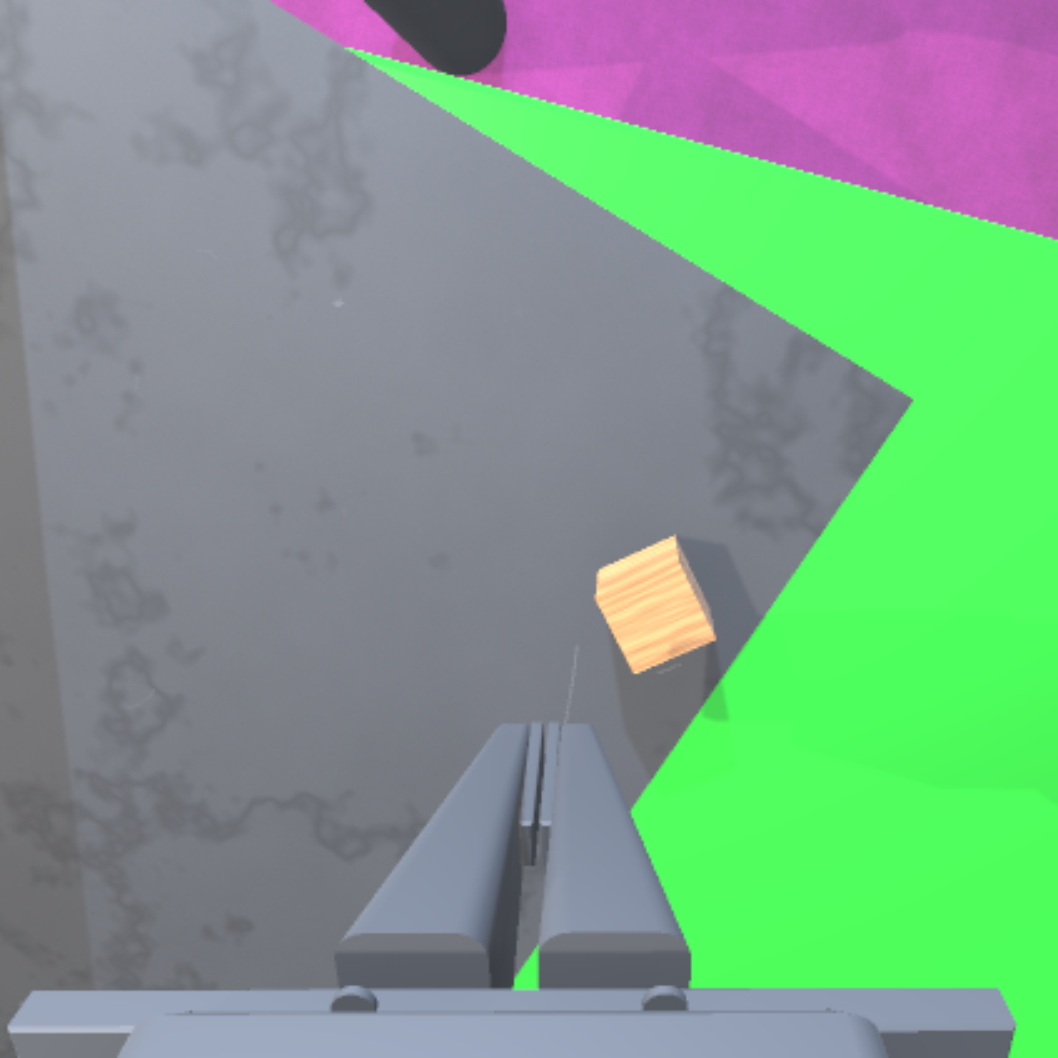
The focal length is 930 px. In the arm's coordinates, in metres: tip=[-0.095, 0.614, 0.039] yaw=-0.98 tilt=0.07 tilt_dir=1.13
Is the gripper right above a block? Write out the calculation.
Block: pixel (655, 605)
Spot straight below the gripper: (572, 598)
Gap right in the image ~ 0.022 m
Gap up in the image ~ 0.007 m
Image right, in the arm's axes = (cos(yaw), sin(yaw)) = (cos(-0.98), sin(-0.98)) = (0.557, -0.830)
Image up, in the arm's axes = (-sin(yaw), cos(yaw)) = (0.830, 0.557)
Move = gap right * image right + gap up * image up = 0.022 * (0.557, -0.830) + 0.007 * (0.830, 0.557) = (0.018, -0.014) m
Target = tip + move = (-0.095, 0.614) + (0.018, -0.014) = (-0.077, 0.600) m
Length of the move = sqrt(0.018**2 + (-0.014)**2) = 0.023 m
Lined up (within 0.02 m)? 0.023 >= 0.02, so no
